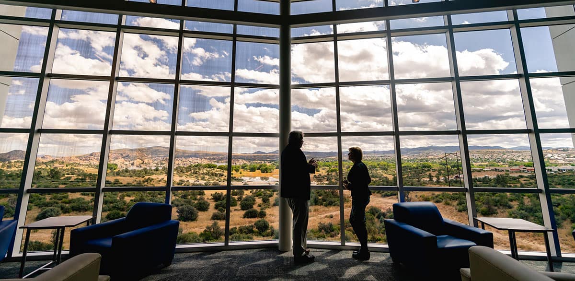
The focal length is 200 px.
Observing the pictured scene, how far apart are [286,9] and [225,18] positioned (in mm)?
1103

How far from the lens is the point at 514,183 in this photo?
321 centimetres

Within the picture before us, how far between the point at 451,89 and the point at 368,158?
6.08ft

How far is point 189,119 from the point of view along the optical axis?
3547 mm

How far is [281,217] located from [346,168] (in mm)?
1375

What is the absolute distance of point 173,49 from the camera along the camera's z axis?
12.0ft

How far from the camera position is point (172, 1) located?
3.73 m

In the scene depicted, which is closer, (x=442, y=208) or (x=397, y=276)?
(x=397, y=276)

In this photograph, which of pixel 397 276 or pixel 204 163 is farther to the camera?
pixel 204 163

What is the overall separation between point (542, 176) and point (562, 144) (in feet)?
2.04

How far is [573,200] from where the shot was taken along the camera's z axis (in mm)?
3078

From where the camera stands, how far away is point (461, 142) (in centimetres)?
339

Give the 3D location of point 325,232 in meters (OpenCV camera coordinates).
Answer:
(0.65, 1.58, 3.48)

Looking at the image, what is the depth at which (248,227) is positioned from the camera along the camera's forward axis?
11.5 ft

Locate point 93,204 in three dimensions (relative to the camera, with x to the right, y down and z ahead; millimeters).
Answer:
(-3050, 997, 3195)

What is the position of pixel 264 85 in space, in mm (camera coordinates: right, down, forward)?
(-423, -1029, 3785)

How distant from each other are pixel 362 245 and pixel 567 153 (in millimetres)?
3555

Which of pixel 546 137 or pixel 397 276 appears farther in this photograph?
pixel 546 137

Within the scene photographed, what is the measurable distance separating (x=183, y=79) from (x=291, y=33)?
2187 mm

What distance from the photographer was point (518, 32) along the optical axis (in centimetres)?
341

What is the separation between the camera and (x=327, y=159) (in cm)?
362
